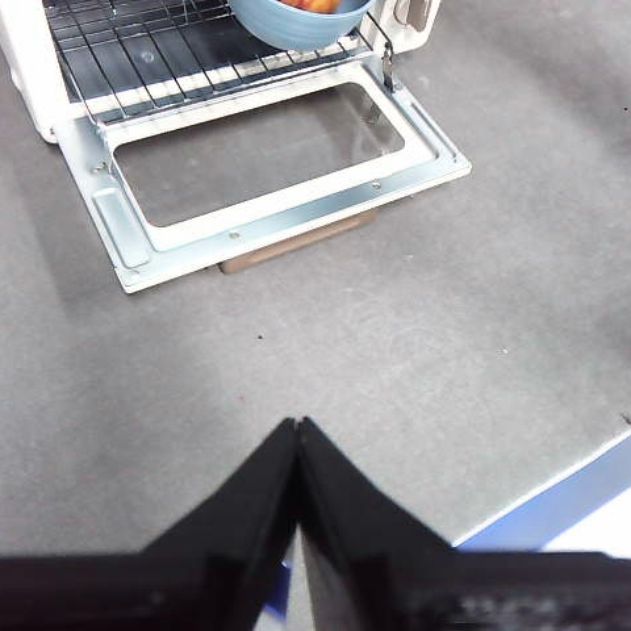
In gripper coordinates, the vertical delta from the gripper's pointing axis to the blue bowl near [288, 26] is 0.116 m up.
Counting only the direction the gripper points, the blue bowl near [288, 26] is ahead of the jaw tips by 0.382 m.
The arm's lateral step to align the jaws with the blue bowl near [288, 26] is 0.007 m left.
